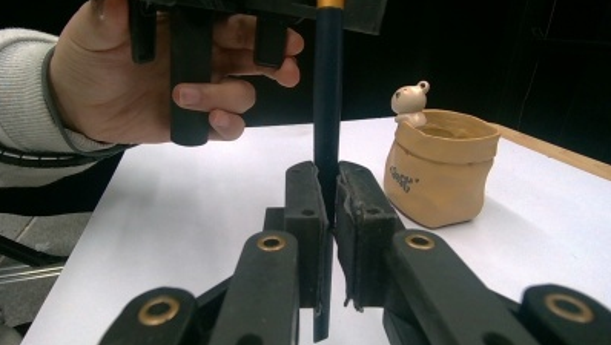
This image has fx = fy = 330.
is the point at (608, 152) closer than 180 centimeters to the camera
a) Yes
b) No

a

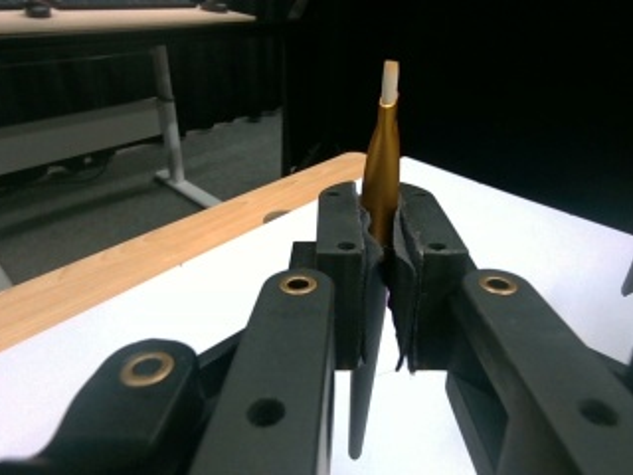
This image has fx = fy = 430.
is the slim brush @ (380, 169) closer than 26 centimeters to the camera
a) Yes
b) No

a

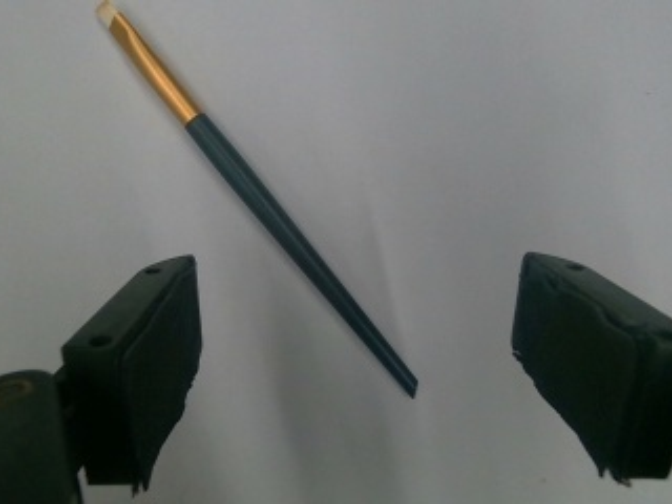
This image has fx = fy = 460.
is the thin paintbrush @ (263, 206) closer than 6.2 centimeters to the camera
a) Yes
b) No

b

